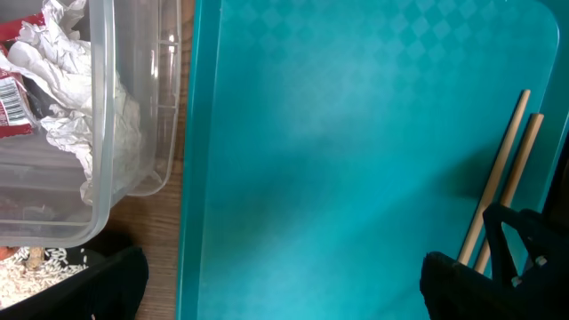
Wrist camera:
The TCP must translate sideways to align with the chopsticks near x=513, y=178, by 19.9 cm right.
Along the gripper's pointing direction, the chopsticks near x=513, y=178 lies ahead of the fingertips by 14.6 cm.
